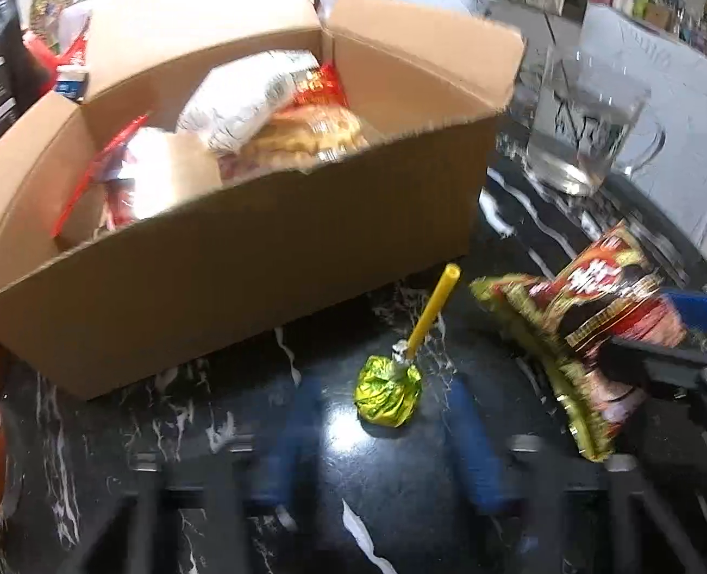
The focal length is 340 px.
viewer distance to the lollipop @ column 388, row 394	10.7 centimetres
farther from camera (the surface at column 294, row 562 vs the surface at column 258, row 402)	the surface at column 258, row 402
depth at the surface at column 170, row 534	5.3 centimetres
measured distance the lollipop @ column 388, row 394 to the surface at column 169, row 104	29.5 centimetres
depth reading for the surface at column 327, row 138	19.4 centimetres
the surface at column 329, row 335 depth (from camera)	15.1 centimetres
